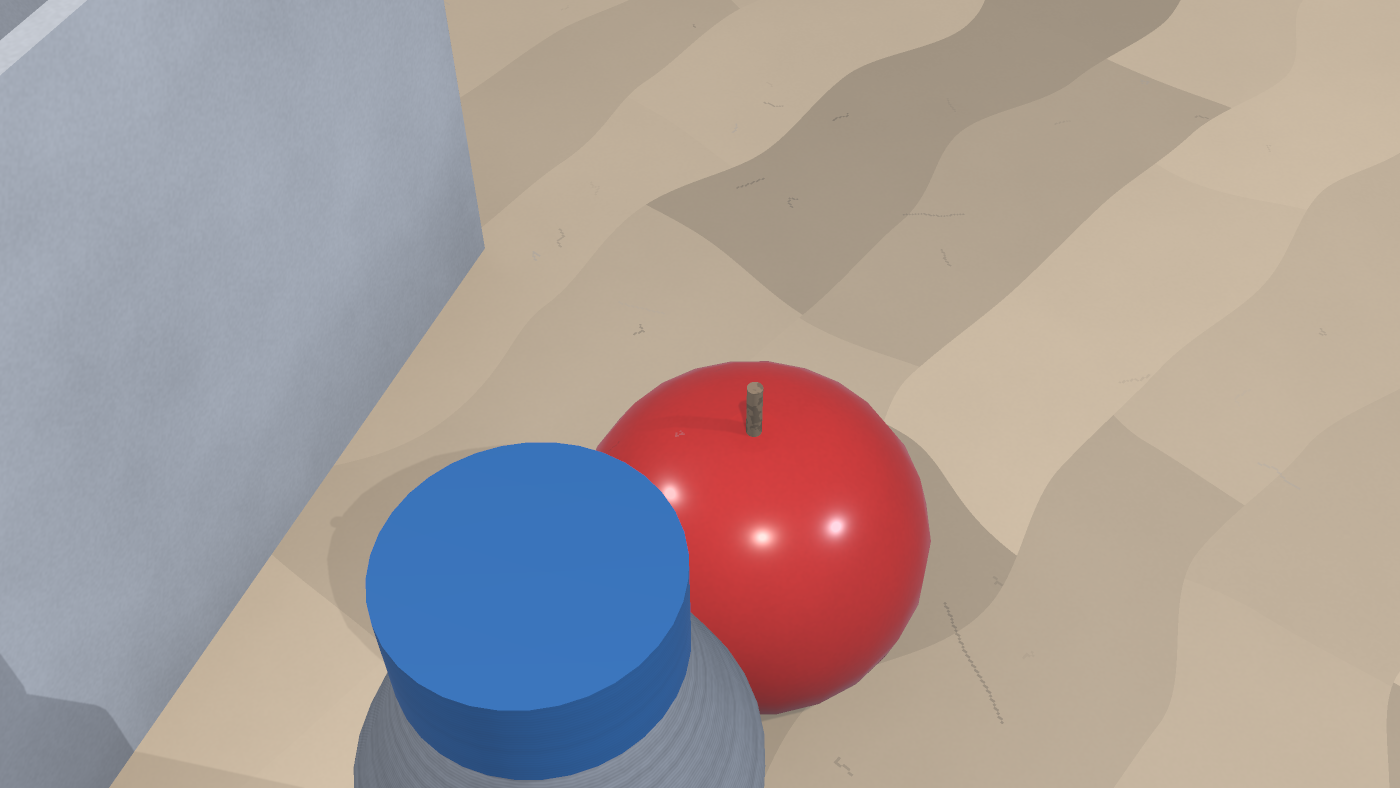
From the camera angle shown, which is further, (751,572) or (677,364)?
(677,364)

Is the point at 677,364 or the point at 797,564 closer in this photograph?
the point at 797,564

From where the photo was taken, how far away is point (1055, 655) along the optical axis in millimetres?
261

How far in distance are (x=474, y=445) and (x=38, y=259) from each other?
0.369 feet

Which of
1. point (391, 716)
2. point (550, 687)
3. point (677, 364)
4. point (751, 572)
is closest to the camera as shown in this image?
point (550, 687)

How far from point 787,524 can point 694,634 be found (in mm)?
68

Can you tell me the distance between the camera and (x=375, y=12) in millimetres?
262

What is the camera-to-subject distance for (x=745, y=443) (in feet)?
0.730

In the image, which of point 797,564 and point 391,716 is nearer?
point 391,716

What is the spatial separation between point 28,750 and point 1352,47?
0.355 metres

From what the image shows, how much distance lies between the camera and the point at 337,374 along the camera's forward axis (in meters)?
0.284

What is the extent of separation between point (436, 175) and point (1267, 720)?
0.634ft

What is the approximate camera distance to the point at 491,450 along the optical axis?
0.142m

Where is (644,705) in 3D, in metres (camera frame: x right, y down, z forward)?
(-0.005, 0.029, 0.132)

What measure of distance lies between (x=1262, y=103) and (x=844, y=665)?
0.724 ft

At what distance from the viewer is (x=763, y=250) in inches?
13.12

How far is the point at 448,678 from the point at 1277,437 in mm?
221

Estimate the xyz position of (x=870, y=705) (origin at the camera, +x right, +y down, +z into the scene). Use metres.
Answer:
(0.030, 0.055, 0.255)

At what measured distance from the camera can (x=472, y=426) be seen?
299mm

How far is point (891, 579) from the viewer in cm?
22.4

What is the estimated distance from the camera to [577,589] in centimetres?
13.1

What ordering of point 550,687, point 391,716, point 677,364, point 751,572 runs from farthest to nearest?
point 677,364
point 751,572
point 391,716
point 550,687

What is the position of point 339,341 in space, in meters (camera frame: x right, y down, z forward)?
(-0.071, -0.010, 0.281)
